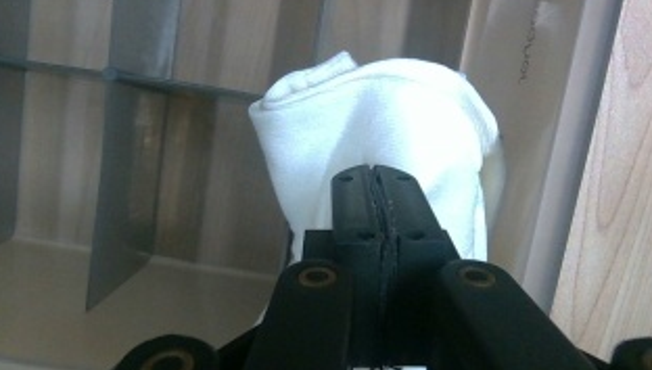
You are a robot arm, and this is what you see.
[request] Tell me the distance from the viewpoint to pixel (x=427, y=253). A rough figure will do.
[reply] 8 centimetres
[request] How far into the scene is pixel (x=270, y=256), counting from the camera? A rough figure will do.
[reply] 19 centimetres
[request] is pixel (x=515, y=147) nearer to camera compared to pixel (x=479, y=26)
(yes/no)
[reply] Yes
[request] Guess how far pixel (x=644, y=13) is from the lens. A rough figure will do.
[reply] 18 centimetres
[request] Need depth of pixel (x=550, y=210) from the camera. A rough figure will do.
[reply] 11 centimetres
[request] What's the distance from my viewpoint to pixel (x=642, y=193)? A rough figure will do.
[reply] 19 centimetres
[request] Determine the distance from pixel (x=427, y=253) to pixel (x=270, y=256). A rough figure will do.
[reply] 12 centimetres
